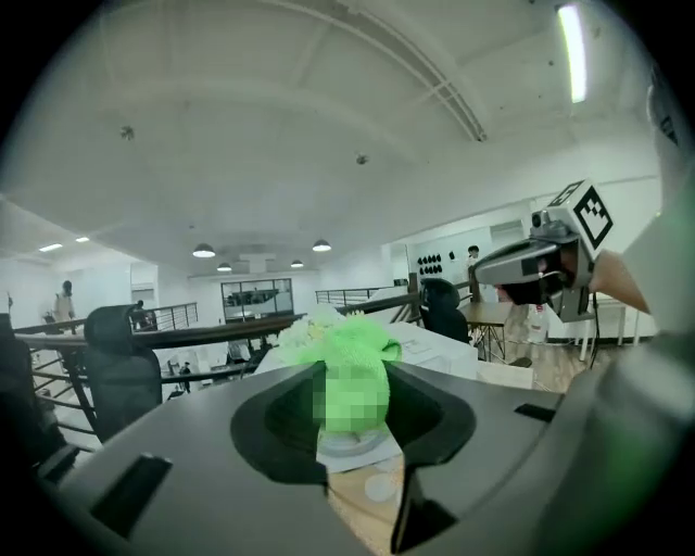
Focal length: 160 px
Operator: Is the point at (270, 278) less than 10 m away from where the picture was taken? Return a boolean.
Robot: True
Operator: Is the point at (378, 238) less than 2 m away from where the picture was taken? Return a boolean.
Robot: False
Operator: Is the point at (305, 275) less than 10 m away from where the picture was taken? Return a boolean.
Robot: True
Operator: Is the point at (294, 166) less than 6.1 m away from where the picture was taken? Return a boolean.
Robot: True
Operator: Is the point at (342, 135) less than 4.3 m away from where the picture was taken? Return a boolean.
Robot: True
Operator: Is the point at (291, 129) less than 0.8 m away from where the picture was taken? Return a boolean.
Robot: False
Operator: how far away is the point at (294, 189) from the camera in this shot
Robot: 3.37 m or so.
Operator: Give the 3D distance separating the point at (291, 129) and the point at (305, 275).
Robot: Somewhere around 6.54 m.
